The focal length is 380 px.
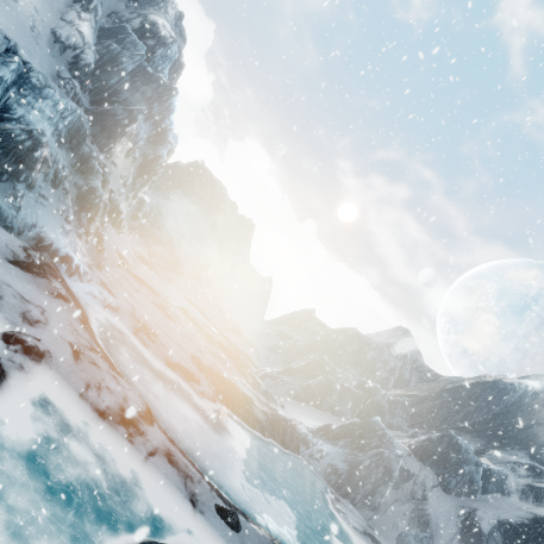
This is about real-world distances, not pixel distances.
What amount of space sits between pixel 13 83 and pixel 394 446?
114ft

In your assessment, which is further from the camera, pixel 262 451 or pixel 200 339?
pixel 200 339

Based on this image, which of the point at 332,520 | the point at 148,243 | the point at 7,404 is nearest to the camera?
the point at 7,404

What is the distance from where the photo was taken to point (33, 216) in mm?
14701

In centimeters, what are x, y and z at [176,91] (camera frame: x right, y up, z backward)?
(-902, 1720, -3561)

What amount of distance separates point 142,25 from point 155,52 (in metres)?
3.02

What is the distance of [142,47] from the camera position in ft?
110

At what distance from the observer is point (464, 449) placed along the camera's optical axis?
34749 mm

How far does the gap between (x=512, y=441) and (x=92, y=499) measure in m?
51.3

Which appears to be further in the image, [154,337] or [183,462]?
[154,337]

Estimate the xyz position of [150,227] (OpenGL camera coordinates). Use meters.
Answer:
(-21.51, 7.93, -67.39)

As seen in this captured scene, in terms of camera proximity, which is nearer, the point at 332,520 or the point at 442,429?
the point at 332,520

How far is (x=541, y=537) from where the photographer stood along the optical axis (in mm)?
29202

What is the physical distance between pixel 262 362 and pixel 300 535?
53.2 m

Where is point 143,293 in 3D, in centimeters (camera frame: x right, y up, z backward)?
(-856, -138, -2546)

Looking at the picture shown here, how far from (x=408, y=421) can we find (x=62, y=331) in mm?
47926

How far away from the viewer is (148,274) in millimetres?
45694

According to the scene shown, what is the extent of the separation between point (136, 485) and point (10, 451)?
2.78m

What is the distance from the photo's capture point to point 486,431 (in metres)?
46.9

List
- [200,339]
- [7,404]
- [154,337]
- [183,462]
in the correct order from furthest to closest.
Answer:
[200,339], [154,337], [183,462], [7,404]

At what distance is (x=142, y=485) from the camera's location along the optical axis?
808 centimetres

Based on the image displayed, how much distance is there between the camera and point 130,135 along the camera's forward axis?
106ft

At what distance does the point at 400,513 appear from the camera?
28.6 m
